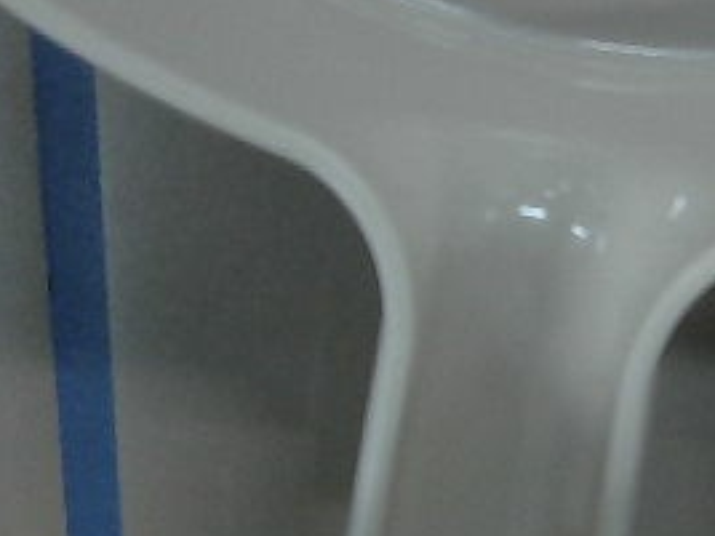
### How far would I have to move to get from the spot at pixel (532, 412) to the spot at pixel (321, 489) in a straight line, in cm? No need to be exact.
6 cm

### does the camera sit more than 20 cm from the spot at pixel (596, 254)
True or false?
false

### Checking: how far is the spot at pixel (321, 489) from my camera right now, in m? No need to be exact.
0.21 m

